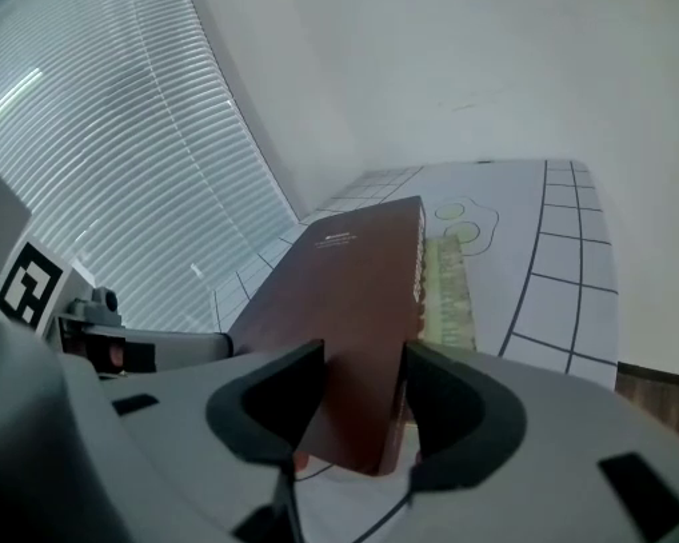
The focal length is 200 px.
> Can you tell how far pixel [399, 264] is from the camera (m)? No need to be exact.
0.13 meters
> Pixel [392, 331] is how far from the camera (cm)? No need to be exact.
11 centimeters
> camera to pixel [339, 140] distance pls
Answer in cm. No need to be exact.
54 centimeters
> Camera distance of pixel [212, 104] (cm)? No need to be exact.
36 centimeters
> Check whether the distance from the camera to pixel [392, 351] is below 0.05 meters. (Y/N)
N
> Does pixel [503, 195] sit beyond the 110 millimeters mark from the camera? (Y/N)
Y
